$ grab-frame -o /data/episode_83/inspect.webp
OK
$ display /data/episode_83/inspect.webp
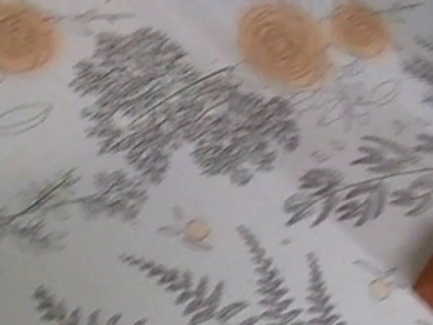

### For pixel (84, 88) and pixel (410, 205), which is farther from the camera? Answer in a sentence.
That would be pixel (410, 205).

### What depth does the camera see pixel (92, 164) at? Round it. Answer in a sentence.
That's 0.21 meters.

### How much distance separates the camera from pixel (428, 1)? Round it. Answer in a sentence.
It's about 0.31 meters away.

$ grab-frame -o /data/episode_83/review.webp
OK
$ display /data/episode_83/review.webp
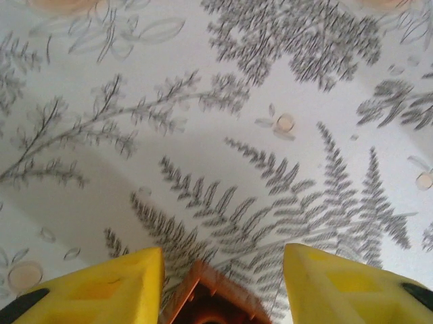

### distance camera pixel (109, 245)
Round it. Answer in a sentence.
Pixel (109, 245) sits about 0.11 meters away.

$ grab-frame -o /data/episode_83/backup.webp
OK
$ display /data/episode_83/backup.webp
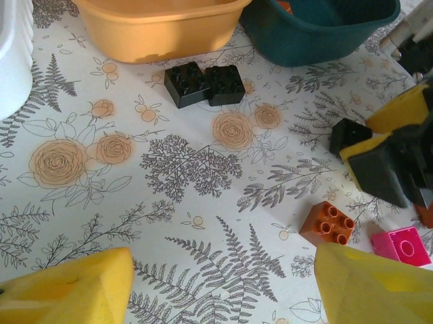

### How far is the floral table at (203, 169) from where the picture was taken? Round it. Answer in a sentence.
The camera is 0.23 meters from the floral table at (203, 169).

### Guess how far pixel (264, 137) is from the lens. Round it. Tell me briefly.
Looks like 0.25 meters.

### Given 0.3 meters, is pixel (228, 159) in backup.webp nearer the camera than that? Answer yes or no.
yes

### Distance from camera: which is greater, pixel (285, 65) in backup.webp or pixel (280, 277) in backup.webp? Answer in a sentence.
I think pixel (285, 65) in backup.webp.

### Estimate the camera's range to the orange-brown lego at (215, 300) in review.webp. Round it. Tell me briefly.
Estimated at 0.09 meters.

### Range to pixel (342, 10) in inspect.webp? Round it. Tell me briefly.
0.29 meters, roughly.

